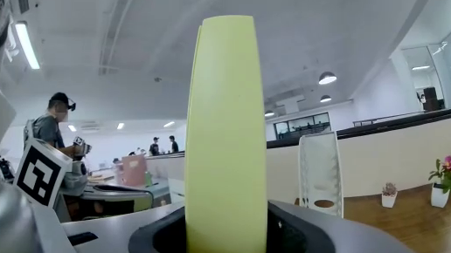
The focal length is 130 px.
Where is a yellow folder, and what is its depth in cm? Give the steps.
Pixel: (225, 174)
Edges: (185, 183), (266, 183)
Apparent size = 266 - 185 = 81 px
Actual size ~ 4.7 cm
Distance = focal length * actual size / apparent size = 130 * 4.7 / 81 = 7.5 cm
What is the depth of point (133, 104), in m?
3.18
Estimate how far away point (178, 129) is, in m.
5.37
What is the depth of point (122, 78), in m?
2.80
